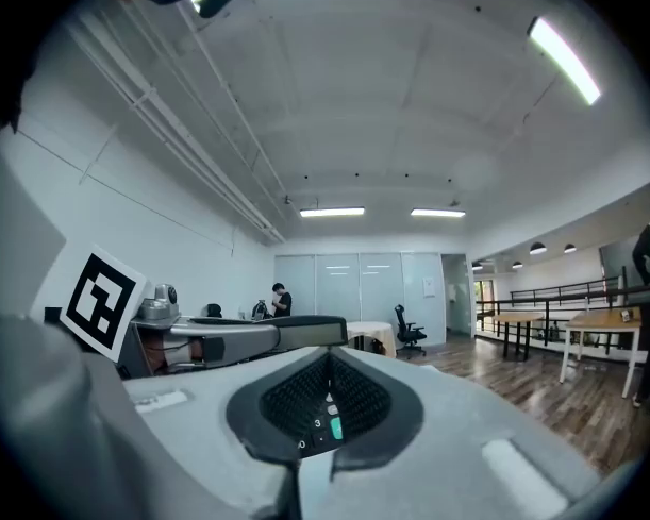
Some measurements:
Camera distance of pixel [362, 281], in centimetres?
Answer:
Roughly 370.6cm.
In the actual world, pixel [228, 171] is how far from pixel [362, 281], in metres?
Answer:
~3.527m
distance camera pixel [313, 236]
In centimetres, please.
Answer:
409.0cm or so.
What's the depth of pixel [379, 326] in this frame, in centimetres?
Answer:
The depth is 267.8cm.
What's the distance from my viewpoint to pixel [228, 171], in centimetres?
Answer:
About 235.0cm from the camera.
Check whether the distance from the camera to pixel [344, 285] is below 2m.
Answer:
No.
